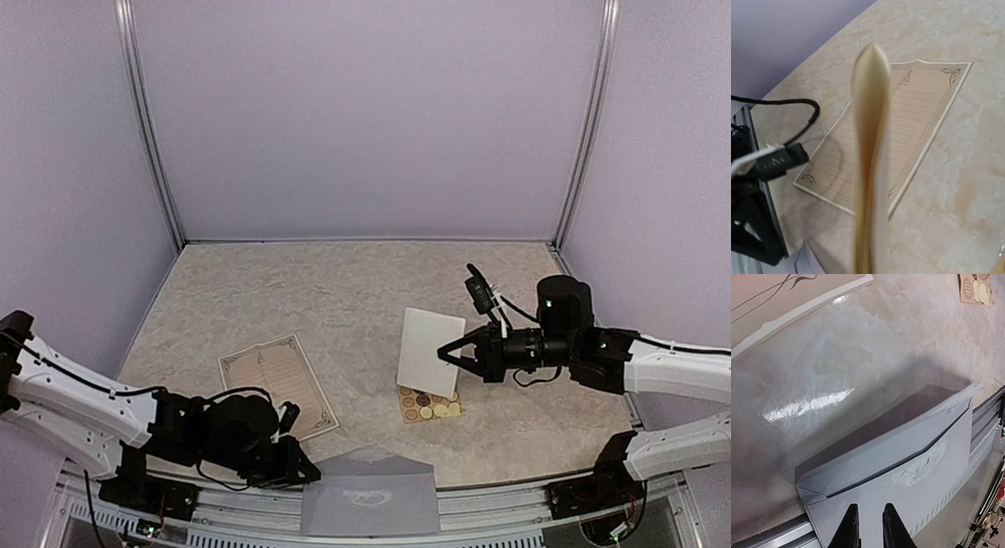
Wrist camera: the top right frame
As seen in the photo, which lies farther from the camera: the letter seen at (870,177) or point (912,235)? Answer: The letter seen at (870,177).
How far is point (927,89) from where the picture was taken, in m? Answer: 0.430 metres.
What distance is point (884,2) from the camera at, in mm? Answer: 692 millimetres.
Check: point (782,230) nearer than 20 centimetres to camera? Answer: No.
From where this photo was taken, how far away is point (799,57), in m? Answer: 0.763 metres.
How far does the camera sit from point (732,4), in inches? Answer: 25.0 inches.
